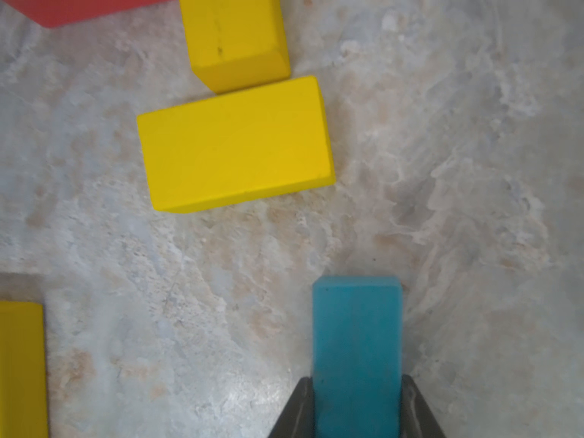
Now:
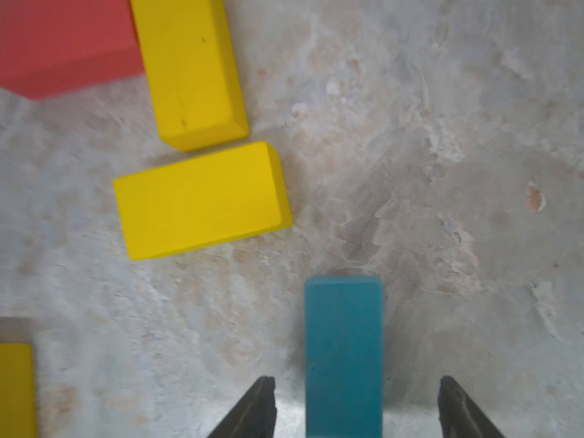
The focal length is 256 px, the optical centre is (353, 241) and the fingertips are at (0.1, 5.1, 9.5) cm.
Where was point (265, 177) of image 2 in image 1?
[313, 118]
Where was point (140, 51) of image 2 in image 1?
out of view
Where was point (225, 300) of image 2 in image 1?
[256, 264]
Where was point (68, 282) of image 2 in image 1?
[82, 236]
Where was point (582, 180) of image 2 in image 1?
out of view
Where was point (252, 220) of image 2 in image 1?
[295, 168]
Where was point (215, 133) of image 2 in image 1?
[254, 69]
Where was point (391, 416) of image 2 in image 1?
[437, 402]
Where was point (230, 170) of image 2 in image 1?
[272, 109]
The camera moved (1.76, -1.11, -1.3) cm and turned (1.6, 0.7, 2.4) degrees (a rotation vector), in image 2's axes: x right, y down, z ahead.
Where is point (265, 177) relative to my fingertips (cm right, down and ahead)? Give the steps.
In image 1: (313, 118)
Lens distortion: small
With the camera's turn undone = (313, 118) rotated by (-1.6, -0.7, -2.4) degrees = (305, 128)
Disparity in y = 128 - 177 = -49 px
Pixels from centre = 128 - 241 = -113 px
Depth = (focal length · move down - pixels from centre · move ahead) / disparity = (256 · (-1.11) - (-113) · (-1.3)) / (-49) = (-284.16 - 146.9) / (-49) = -431.06 / (-49) = 8.8 cm
Right of the camera = (x - centre x) · depth / focal length = (265 - 353) · 8.8 / 256 = -3.0 cm
Down from the camera = (y - centre y) · depth / focal length = (177 - 241) · 8.8 / 256 = -2.2 cm
From the fingertips = (right, down, depth) - fingertips = (-3.0, -2.2, 8.8) - (0.1, 5.1, 9.5) = (-3.1, -7.3, -0.7) cm
Is that point where the fingertips would close? no
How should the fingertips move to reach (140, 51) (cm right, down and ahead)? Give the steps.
In image 1: out of view, so can't triangulate
Depth by eye ≈ 10.0 cm
Right of the camera ≈ -8.3 cm
Down from the camera ≈ -7.0 cm
From the fingertips = (right, down, depth) - fingertips = (-8.3, -7.0, 10.0) - (0.1, 5.1, 9.5) = (-8.4, -12.1, 0.5) cm
Is that point where the fingertips would close? no
